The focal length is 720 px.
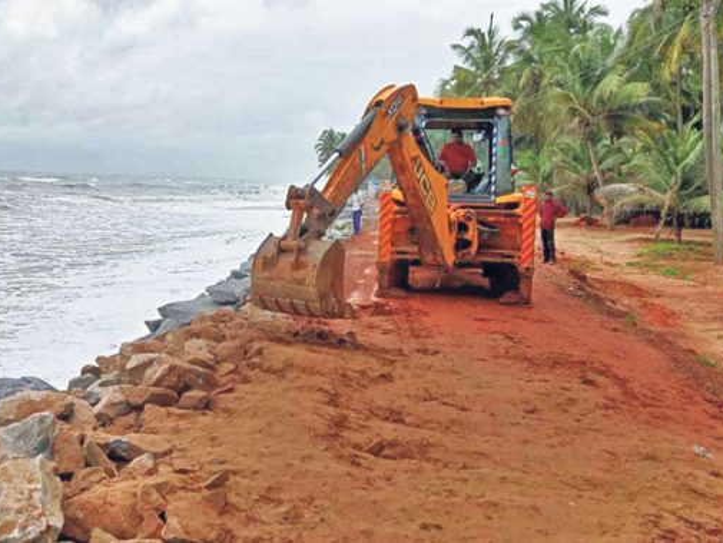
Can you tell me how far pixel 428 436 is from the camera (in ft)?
15.2

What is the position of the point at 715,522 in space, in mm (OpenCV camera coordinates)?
(1858, 1316, 3711)

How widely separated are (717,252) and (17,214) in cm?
2833

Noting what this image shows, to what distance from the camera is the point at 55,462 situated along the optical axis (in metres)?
3.71

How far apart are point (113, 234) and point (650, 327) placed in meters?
18.8

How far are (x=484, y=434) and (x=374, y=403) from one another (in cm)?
90

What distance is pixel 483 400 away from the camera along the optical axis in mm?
5600

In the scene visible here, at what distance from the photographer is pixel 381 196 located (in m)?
9.89

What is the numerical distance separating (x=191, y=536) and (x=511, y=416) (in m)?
2.81

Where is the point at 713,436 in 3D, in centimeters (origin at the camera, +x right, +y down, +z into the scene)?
(260, 122, 522)

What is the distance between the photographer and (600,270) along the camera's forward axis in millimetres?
17167

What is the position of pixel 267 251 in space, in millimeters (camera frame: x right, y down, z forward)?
(-825, -175, 6292)

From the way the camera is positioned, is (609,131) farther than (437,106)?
Yes

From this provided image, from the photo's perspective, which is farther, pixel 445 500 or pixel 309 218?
pixel 309 218

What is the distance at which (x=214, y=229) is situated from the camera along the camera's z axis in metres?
28.0

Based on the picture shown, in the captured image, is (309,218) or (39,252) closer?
(309,218)

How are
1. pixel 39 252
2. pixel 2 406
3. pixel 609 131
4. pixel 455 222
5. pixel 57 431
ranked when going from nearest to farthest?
pixel 57 431
pixel 2 406
pixel 455 222
pixel 39 252
pixel 609 131

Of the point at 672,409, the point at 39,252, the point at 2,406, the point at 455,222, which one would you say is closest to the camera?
the point at 2,406

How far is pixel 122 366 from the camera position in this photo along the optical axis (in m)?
6.31

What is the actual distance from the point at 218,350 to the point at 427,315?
354 cm

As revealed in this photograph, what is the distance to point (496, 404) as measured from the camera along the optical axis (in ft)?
18.1

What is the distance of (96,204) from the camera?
43450 mm

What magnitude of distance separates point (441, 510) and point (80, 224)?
2694 centimetres
